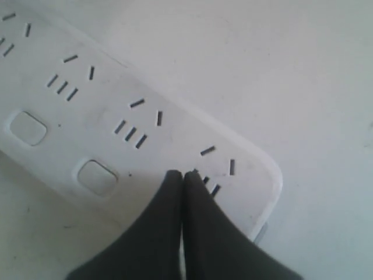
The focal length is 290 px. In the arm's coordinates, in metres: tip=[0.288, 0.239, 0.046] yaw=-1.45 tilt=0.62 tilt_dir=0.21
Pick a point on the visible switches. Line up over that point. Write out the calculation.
Visible switches: at (97, 177)
Going straight down, the gripper lands at: (187, 203)
Offset right in the picture ≈ -0.048 m
Offset up in the picture ≈ 0.013 m
Picture right, in the arm's axes = (cos(yaw), sin(yaw)) = (cos(-1.45), sin(-1.45)) = (0.121, -0.993)
Picture up, in the arm's axes = (-sin(yaw), cos(yaw)) = (0.993, 0.121)
Move = offset right × picture right + offset up × picture up = -0.048 × (0.121, -0.993) + 0.013 × (0.993, 0.121) = (0.007, 0.049) m
Target = tip + move = (0.288, 0.239) + (0.007, 0.049) = (0.295, 0.288) m
Length of the move = √(0.007² + 0.049²) = 0.049 m
Lined up already (within 0.02 m)? 0.049 ≥ 0.02, so no
